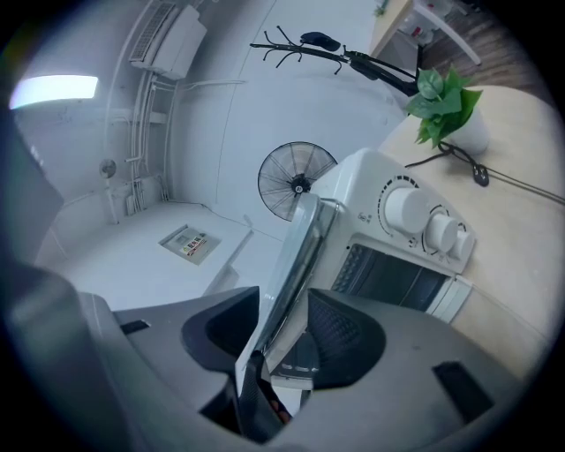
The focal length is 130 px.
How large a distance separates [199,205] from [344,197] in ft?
7.459

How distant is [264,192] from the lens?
1.251 meters

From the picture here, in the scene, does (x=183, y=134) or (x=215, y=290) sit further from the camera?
(x=183, y=134)

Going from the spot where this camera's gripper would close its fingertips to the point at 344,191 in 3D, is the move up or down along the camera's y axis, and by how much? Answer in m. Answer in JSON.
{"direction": "up", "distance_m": 0.078}

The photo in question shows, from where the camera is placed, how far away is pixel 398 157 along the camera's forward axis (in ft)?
1.215

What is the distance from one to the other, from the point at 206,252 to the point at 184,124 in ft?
5.852

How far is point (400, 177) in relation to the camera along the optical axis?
0.091 meters

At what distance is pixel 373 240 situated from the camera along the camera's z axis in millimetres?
107

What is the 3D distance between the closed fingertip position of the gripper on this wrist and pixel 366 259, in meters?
0.336

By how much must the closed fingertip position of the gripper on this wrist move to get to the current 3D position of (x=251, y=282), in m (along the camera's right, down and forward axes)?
(-0.322, 0.578, 1.182)

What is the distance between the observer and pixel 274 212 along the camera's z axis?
1319mm

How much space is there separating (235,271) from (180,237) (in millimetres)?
773

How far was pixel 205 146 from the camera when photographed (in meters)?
1.496

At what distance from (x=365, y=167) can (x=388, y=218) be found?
0.154 ft

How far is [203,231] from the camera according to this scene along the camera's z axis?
4.938ft

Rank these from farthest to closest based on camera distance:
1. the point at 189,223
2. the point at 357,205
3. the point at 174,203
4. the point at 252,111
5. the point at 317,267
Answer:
1. the point at 174,203
2. the point at 189,223
3. the point at 252,111
4. the point at 317,267
5. the point at 357,205

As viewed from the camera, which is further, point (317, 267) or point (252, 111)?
point (252, 111)

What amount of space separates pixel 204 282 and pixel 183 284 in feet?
0.581

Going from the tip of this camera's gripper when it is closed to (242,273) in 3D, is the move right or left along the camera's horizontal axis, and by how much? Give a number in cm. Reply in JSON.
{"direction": "left", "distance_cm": 40.5}

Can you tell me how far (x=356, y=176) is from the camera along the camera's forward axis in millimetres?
96

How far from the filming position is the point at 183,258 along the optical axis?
1.082 metres

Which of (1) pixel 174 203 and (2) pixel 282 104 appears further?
(1) pixel 174 203

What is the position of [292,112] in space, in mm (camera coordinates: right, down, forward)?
(108, -1197, 1220)

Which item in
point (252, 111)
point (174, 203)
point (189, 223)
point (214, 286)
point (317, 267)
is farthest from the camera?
point (174, 203)

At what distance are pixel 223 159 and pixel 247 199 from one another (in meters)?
0.614

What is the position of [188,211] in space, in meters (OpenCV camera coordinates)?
(-1.398, -0.146, 1.727)

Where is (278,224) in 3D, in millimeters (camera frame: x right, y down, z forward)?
(-58, 44, 1758)
